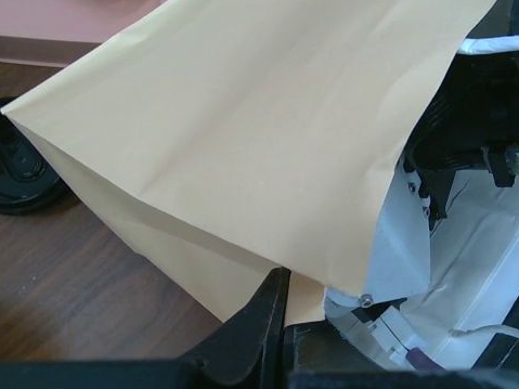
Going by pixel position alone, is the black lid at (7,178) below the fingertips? No.
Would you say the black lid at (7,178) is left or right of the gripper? Left.
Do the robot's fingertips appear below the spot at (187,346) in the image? No.
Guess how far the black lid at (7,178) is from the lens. 0.321 metres.
